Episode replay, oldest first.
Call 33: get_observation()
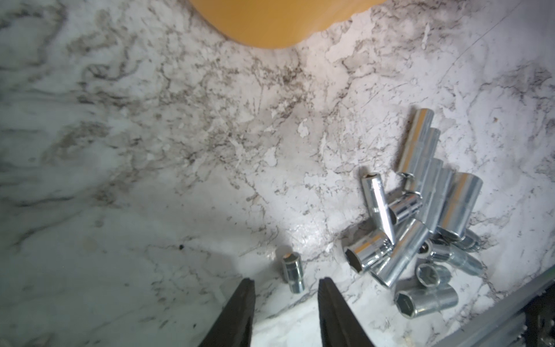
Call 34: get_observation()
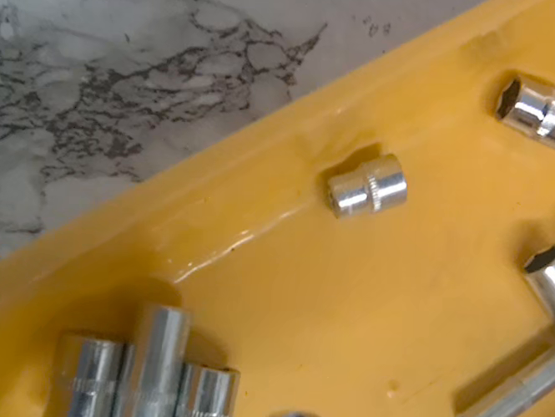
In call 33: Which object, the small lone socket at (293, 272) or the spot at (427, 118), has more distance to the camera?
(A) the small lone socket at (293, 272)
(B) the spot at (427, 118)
B
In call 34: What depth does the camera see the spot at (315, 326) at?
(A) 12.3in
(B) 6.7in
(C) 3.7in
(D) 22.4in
B
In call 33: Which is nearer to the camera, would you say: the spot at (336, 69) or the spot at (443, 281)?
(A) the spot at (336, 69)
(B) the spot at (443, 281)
A
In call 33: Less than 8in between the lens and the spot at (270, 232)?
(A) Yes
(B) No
A
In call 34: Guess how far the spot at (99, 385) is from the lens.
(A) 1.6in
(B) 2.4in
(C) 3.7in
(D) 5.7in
D
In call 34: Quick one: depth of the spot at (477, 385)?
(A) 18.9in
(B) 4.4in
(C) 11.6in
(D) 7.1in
D
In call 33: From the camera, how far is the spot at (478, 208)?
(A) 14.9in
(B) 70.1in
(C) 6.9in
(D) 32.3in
C
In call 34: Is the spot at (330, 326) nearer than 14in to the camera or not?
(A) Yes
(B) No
A
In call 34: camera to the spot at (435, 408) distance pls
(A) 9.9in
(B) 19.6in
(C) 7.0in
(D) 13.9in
C
